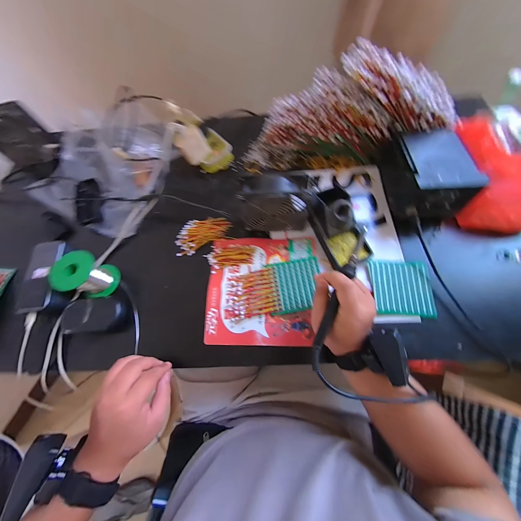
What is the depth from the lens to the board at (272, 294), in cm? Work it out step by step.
Opposite edges: (225, 298), (314, 284)
True span across the view ≈ 16.5 cm
Span in pixels = √((314 − 225)² + (298 − 284)²) = 90 px
Focal length ≈ 220 px
Distance = focal length × true span ÷ span in pixels = 220 × 16.5 ÷ 90 = 40.3 cm
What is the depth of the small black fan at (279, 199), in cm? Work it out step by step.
Opposite edges: (237, 196), (312, 196)
True span across the view ≈ 13.6 cm
Span in pixels = 312 − 237 = 75 px
Distance = focal length × true span ÷ span in pixels = 220 × 13.6 ÷ 75 = 39.9 cm
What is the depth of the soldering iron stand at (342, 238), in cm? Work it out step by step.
Opposite edges: (318, 193), (355, 275)
True span across the view ≈ 16.4 cm
Span in pixels = √((355 − 318)² + (275 − 193)²) = 90 px
Distance = focal length × true span ÷ span in pixels = 220 × 16.4 ÷ 90 = 40.1 cm
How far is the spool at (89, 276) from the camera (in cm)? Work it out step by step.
Opposite edges: (49, 269), (120, 281)
True span across the view ≈ 13.0 cm
Span in pixels = √((120 − 49)² + (281 − 269)²) = 72 px
Distance = focal length × true span ÷ span in pixels = 220 × 13.0 ÷ 72 = 39.7 cm
